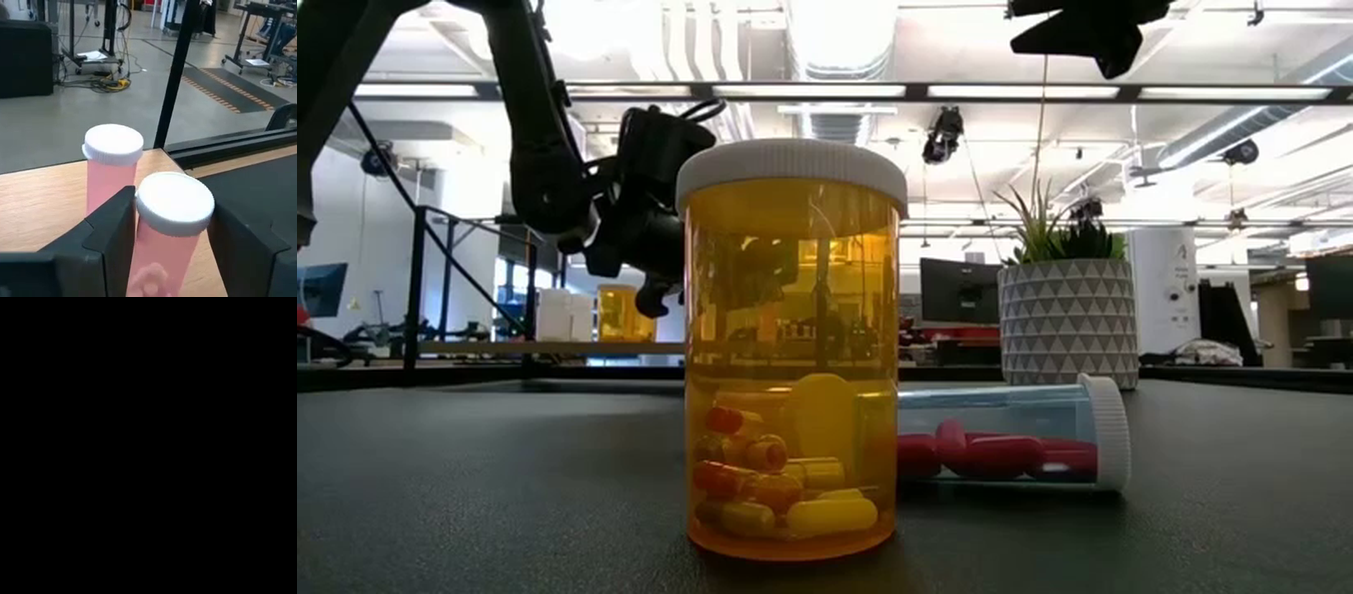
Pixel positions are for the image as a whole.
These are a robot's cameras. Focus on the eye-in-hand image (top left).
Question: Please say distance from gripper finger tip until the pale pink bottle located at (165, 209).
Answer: 2.6 cm.

